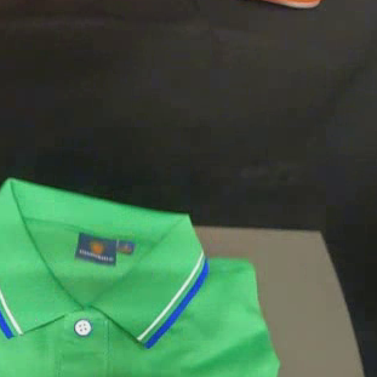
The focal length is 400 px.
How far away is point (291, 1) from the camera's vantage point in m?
0.639

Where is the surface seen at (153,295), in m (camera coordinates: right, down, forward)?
(-0.023, 0.084, 0.267)

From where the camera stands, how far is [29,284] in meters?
0.243

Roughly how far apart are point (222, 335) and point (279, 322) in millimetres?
80

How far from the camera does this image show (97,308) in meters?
0.245

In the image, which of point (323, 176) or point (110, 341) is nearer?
point (110, 341)

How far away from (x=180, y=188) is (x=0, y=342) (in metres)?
0.713

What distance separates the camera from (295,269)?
1.226ft

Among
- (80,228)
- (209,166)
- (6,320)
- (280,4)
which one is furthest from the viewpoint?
(209,166)

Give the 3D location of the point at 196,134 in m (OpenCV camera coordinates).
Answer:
(0.021, -0.127, 0.810)

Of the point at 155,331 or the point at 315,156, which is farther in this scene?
the point at 315,156

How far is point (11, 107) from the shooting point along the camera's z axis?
2.203 feet

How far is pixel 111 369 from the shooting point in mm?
217

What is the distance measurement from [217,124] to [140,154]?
0.173m

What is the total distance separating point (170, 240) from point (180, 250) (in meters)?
0.014

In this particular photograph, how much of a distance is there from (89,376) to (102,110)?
0.606 metres

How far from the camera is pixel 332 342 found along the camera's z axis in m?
0.322

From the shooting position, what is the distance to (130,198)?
902 mm

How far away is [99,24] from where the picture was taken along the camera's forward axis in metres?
0.609

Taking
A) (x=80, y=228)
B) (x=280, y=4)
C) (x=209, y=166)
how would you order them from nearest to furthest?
(x=80, y=228) → (x=280, y=4) → (x=209, y=166)

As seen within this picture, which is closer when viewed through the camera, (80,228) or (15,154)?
(80,228)

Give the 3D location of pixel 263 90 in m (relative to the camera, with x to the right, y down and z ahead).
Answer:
(0.159, -0.224, 0.770)

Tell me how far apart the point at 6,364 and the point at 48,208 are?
15.9cm
